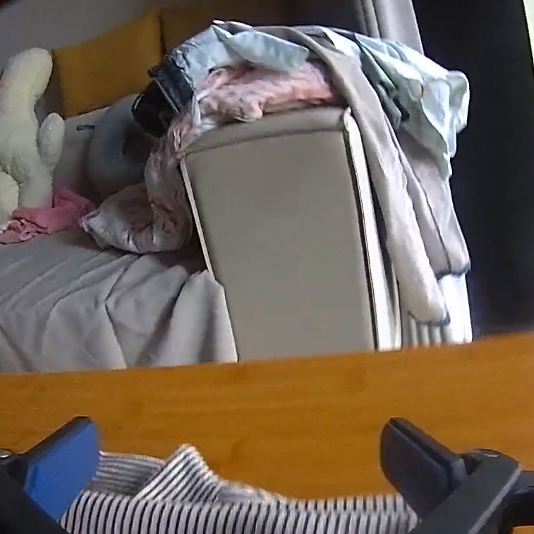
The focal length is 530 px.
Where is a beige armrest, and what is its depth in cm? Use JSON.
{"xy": [284, 209], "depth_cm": 70.0}
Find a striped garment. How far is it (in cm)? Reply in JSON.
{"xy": [147, 515], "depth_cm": 19.8}
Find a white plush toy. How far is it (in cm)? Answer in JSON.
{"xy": [5, 161], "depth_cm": 137.6}
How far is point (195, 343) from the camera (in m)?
0.799
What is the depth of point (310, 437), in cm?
29.6
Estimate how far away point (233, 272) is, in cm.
76.3
